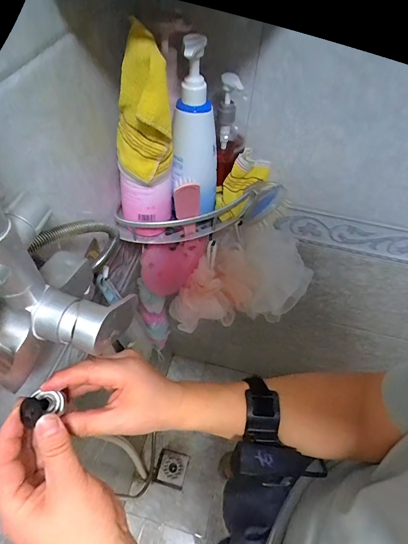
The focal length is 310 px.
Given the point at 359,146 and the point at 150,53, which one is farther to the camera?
the point at 359,146

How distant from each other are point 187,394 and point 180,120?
311 mm

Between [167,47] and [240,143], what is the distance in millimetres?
152

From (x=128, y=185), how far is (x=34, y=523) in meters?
0.349

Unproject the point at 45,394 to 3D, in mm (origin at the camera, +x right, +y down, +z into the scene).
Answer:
(-140, 109, 275)

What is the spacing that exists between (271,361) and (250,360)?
0.095 meters

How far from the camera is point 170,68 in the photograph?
1.339ft

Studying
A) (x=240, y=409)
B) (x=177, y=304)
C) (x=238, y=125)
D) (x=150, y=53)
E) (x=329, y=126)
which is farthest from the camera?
(x=177, y=304)

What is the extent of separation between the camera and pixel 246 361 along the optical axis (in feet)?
3.983

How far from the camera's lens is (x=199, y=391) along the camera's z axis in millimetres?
341

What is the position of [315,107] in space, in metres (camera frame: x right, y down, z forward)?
(0.138, -0.205, 0.388)

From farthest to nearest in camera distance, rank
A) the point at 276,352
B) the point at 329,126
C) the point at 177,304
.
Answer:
the point at 276,352
the point at 177,304
the point at 329,126

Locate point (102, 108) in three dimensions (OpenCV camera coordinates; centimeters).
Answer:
(-12.1, -19.4, 37.1)

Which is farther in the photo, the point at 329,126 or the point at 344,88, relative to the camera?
the point at 329,126

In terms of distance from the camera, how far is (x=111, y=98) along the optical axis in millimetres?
375

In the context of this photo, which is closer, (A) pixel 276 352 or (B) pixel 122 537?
(B) pixel 122 537

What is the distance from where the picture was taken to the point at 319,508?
315 millimetres

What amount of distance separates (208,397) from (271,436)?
3.01 inches

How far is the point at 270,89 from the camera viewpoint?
0.418 m

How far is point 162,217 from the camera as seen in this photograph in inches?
17.85

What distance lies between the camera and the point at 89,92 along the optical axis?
34.4cm

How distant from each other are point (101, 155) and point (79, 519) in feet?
1.227

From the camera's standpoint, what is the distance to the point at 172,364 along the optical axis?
1320 millimetres
